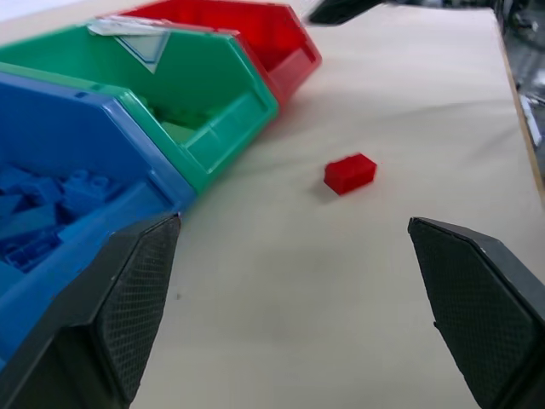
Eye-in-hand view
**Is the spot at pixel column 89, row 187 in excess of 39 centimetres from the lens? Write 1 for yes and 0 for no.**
0

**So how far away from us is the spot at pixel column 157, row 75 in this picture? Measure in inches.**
approx. 10.9 inches

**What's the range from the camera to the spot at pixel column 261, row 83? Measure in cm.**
approx. 24.8 centimetres

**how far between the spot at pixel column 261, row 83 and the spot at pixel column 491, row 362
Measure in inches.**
approx. 8.9 inches

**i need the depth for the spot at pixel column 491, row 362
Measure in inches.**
approx. 2.6 inches

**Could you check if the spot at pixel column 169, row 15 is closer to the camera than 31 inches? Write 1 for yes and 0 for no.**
1

